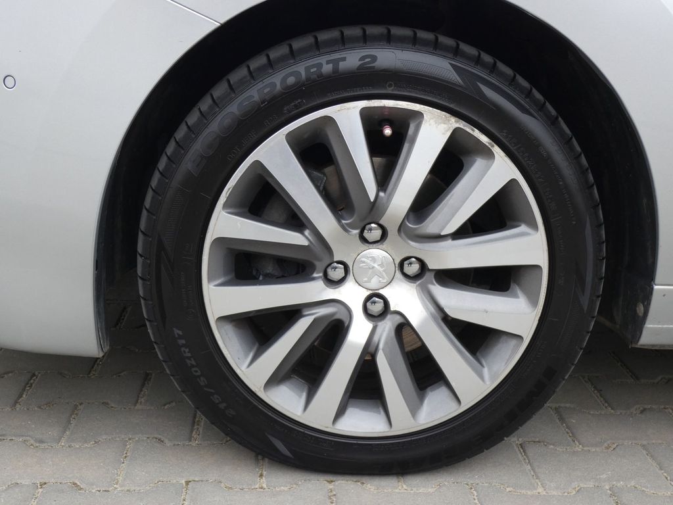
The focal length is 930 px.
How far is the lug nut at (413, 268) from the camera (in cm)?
131.3
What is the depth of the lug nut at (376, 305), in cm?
132.2
